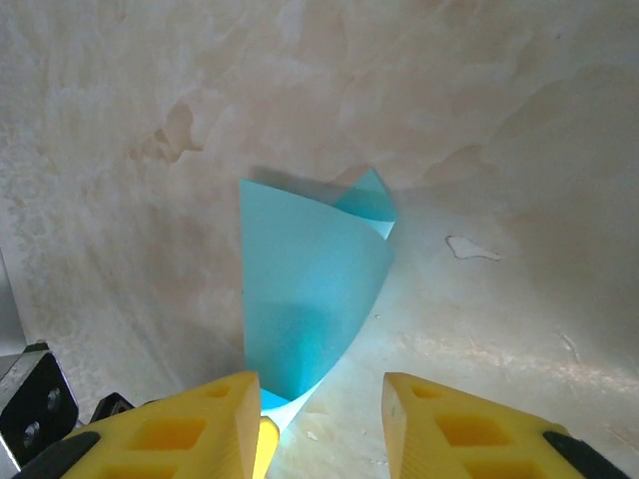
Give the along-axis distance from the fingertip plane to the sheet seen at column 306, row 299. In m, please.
0.071 meters or so.
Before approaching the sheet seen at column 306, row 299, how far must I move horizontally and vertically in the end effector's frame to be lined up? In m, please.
Go 0.006 meters left and 0.021 meters down.
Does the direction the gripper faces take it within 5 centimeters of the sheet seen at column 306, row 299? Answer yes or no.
yes
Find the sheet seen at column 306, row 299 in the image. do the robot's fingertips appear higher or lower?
The robot's fingertips are lower in the image.
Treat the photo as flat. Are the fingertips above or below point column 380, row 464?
The fingertips appear above point column 380, row 464 in the photo.
